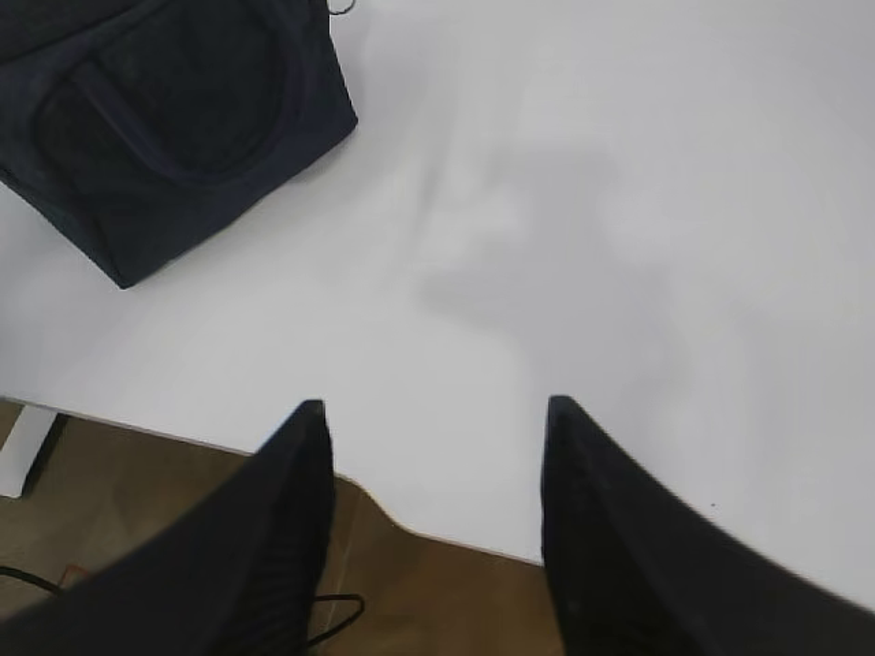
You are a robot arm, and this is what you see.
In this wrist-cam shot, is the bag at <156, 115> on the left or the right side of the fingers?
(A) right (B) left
B
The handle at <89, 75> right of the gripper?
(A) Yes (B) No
B
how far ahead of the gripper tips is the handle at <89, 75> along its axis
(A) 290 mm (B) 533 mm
A
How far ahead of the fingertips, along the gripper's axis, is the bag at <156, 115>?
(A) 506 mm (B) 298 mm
B
